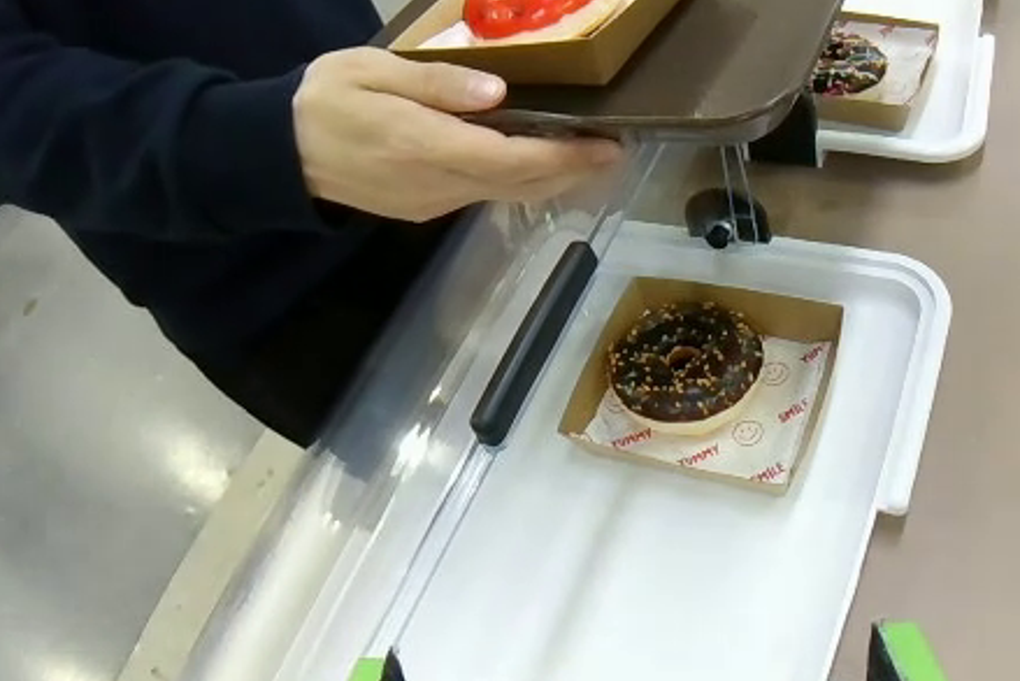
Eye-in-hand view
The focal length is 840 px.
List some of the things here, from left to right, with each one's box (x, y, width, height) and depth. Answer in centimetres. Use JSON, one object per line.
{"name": "cardboard food box", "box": [558, 277, 285, 218], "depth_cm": 47.8}
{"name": "white printed paper", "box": [583, 337, 249, 149], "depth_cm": 48.0}
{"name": "chocolate donut", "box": [609, 302, 155, 130], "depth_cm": 49.4}
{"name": "chocolate donut", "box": [811, 26, 77, 72], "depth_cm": 63.0}
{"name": "cardboard food box", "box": [816, 12, 123, 118], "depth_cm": 65.3}
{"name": "white printed paper", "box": [829, 19, 110, 86], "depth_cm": 65.2}

